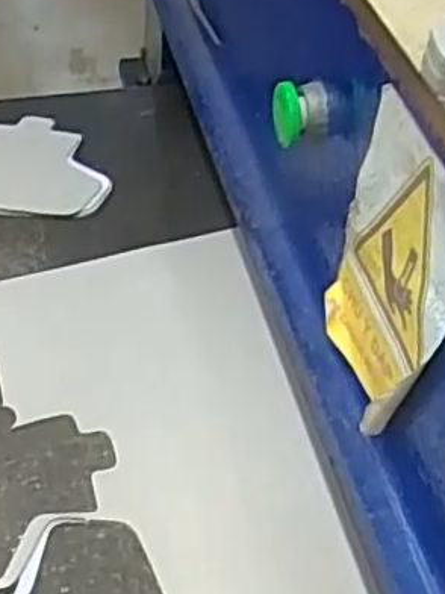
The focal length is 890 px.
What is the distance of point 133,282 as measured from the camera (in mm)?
820

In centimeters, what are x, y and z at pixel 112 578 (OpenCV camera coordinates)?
(-7.7, 19.7, 60.3)

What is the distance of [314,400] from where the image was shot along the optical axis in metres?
0.564

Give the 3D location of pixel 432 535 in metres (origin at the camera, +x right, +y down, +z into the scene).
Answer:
(0.114, 0.130, 0.477)

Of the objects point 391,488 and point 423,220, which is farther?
point 391,488

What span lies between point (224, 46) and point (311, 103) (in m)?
0.260

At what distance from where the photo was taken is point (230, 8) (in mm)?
791

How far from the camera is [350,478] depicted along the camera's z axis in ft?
1.712

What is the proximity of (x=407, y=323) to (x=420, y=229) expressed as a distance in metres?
0.053

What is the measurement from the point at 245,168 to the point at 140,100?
1.315ft

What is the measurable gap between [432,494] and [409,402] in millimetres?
52

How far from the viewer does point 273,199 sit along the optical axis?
0.685m

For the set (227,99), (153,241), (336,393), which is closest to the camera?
(336,393)

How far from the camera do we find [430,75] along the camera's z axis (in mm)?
453

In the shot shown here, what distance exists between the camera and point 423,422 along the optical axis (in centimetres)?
47.5

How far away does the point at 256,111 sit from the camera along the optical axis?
0.708m

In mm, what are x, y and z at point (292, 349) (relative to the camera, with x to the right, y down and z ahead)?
(47, 36, 600)

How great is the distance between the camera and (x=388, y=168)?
0.481 m

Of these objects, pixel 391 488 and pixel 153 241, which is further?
pixel 153 241

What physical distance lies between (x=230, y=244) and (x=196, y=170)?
144mm

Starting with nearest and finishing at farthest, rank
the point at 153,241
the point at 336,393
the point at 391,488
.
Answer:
the point at 391,488 < the point at 336,393 < the point at 153,241

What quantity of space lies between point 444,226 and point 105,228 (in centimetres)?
51.1
